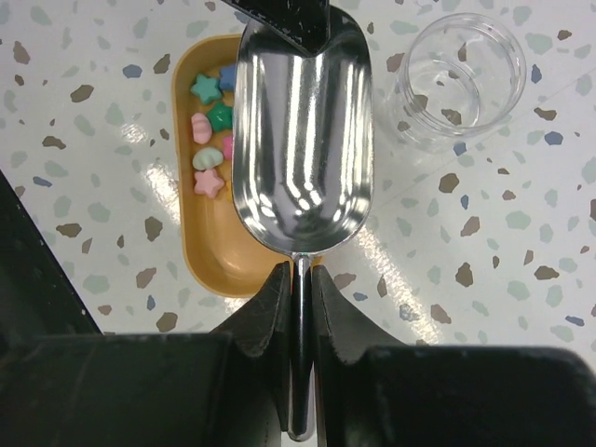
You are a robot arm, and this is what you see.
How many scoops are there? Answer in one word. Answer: One
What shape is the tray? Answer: Rectangular with rounded corners.
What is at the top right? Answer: It is an empty clear jar or cup.
depth from camera for the scoop at (303, 140)
(Unit: cm) Answer: 13.5
